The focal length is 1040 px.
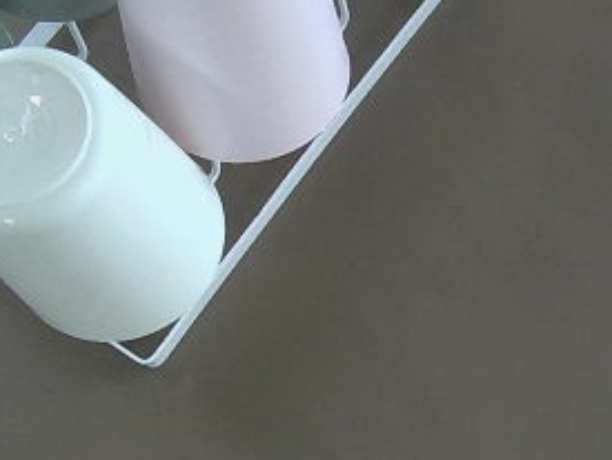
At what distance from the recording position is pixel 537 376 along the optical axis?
1.394 feet

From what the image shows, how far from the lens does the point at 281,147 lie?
0.363 meters

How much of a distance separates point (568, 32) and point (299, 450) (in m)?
0.220

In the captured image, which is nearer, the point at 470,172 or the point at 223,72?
the point at 223,72

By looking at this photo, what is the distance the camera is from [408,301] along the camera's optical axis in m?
0.439

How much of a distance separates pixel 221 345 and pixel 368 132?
11.3cm

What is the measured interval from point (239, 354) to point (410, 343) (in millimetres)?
72

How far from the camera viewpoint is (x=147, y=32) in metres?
0.327

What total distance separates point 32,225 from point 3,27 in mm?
117

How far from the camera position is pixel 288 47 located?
331mm

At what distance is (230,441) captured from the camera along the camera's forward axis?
0.431 meters

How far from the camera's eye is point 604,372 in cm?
42.3

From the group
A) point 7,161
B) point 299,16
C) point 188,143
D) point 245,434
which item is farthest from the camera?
point 245,434

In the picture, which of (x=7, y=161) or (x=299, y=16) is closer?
(x=7, y=161)

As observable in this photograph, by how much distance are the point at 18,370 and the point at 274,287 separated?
0.111 meters

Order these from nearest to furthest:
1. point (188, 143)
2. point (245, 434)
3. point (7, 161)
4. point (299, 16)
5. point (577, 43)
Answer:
1. point (7, 161)
2. point (299, 16)
3. point (188, 143)
4. point (245, 434)
5. point (577, 43)

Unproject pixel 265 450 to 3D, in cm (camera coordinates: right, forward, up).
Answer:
(-1.7, 42.9, -9.1)

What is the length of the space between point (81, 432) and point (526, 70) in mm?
247

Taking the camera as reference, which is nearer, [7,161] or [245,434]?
[7,161]

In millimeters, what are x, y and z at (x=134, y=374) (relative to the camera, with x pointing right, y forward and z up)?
(-71, 443, -61)

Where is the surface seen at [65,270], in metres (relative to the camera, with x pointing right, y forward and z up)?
(-0.069, 0.315, -0.012)

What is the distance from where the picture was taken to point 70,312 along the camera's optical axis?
0.338 meters

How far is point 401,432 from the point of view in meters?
0.425
